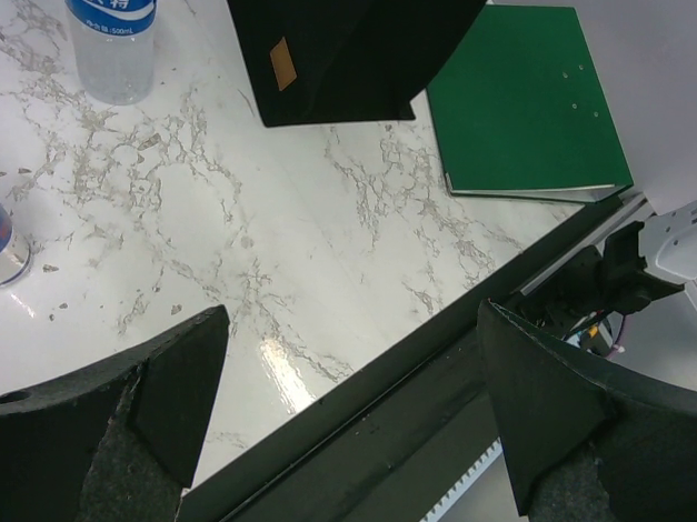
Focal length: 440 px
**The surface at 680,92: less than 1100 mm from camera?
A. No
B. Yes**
B

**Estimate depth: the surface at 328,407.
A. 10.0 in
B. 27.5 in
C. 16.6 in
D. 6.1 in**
C

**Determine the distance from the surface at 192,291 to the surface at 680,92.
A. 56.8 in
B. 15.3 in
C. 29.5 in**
C

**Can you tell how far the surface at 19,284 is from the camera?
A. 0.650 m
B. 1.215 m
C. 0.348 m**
C

